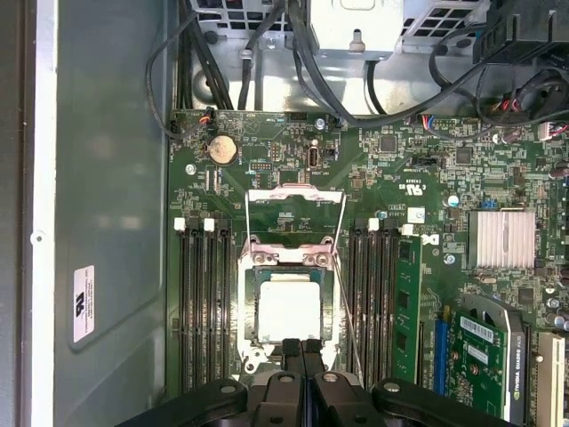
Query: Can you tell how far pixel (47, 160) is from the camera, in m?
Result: Somewhere near 0.111 metres.
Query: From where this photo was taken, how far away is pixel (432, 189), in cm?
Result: Around 26.5 centimetres.
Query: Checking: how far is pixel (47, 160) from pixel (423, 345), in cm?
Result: I'd say 26.5 centimetres.
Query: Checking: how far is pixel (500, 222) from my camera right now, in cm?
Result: 25.7 centimetres, roughly.
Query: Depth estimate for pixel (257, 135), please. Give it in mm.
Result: Depth: 261 millimetres.
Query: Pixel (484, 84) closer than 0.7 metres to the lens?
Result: Yep
